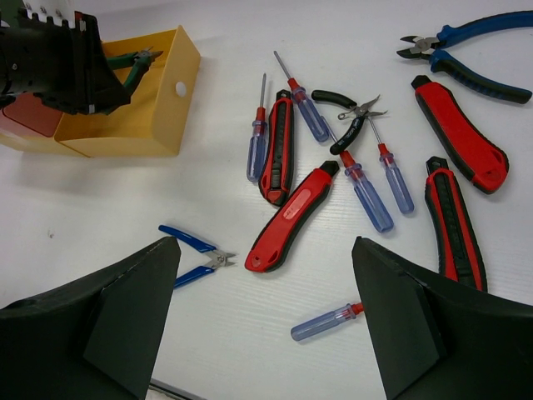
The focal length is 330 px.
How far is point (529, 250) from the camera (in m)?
0.296
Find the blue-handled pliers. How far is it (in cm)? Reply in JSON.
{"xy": [219, 257], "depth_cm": 39.9}
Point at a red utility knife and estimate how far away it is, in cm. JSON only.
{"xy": [269, 252], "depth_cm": 36.2}
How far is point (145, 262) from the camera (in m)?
0.112
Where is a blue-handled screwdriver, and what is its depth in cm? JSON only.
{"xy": [258, 142], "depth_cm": 41.9}
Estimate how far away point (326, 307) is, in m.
0.343
